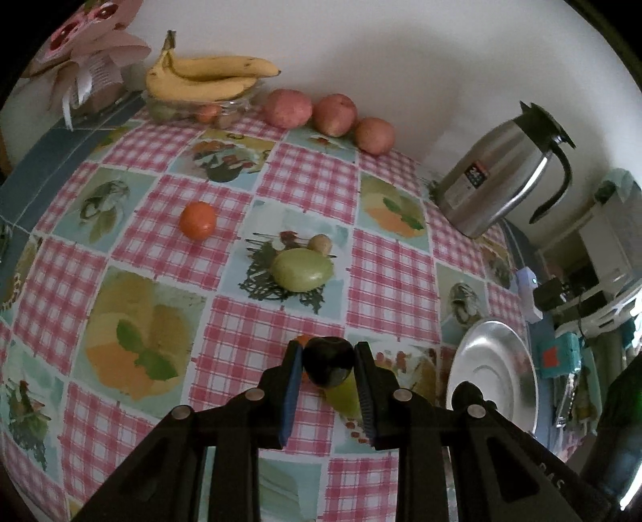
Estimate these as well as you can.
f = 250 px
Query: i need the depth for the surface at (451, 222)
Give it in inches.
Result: 14.8
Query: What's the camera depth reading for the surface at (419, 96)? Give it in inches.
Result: 12.8
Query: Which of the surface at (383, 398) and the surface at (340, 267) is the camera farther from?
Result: surface at (340, 267)
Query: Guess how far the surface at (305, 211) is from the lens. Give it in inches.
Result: 10.8
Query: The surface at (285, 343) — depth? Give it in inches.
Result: 8.0
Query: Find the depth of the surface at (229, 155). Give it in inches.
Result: 10.7
